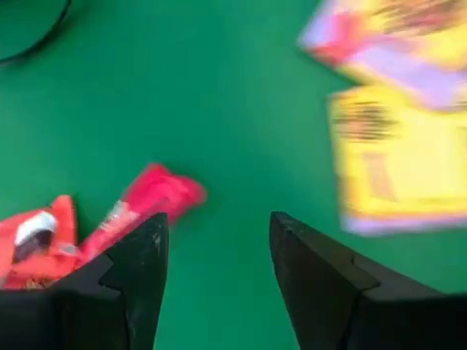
From the hand's current position, the yellow sour patch packet at <419, 157> is to the right.
The forward distance from the fingertips along the gripper's pointing direction to the yellow sour patch packet at <419, 157> is 2.2 inches.
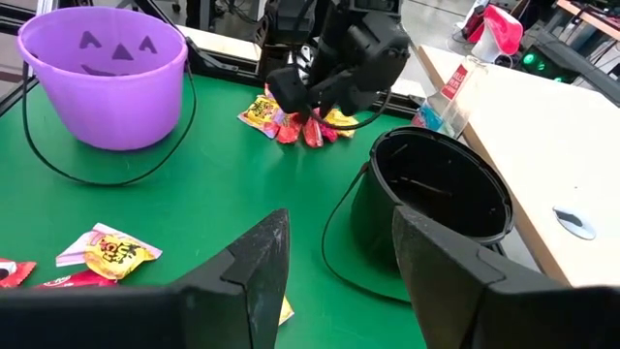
From the hand's current position, the black bucket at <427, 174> is to the right.
The forward distance from the fingertips along the gripper's pointing direction to the black bucket is 13.2 inches.
